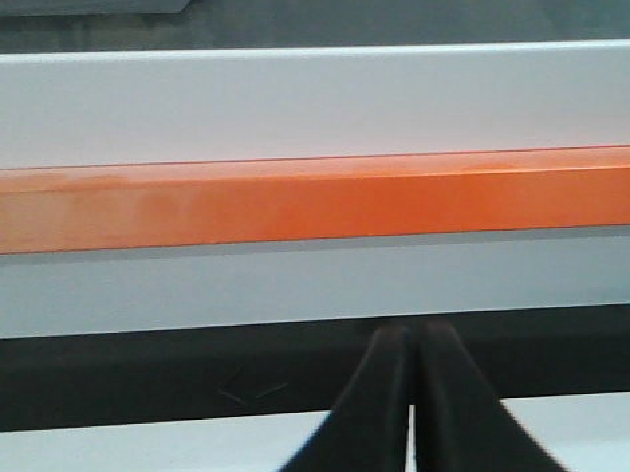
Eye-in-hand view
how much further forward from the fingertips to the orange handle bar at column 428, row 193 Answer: Around 9.7 cm
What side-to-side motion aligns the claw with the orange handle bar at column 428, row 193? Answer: Right: 0.6 cm
